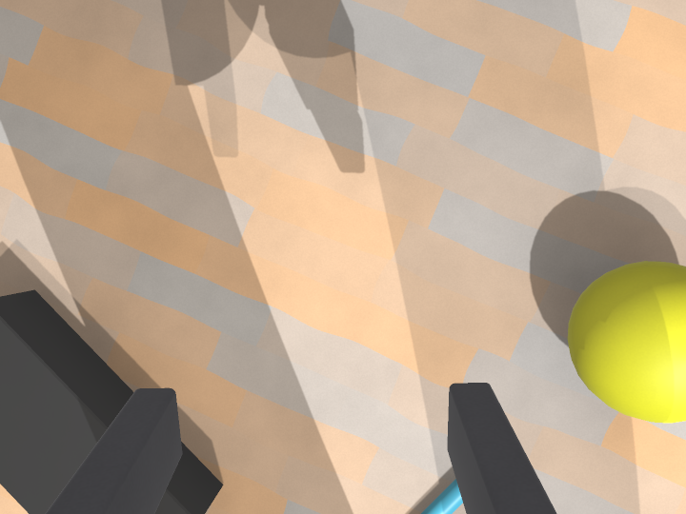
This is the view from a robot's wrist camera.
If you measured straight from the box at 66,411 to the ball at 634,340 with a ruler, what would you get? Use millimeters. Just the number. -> 239
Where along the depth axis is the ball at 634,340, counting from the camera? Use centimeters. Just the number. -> 20.8
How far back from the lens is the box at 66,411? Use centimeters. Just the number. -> 25.2
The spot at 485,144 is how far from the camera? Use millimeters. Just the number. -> 265
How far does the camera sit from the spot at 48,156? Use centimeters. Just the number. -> 28.5
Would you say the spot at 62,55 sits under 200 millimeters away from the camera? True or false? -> False
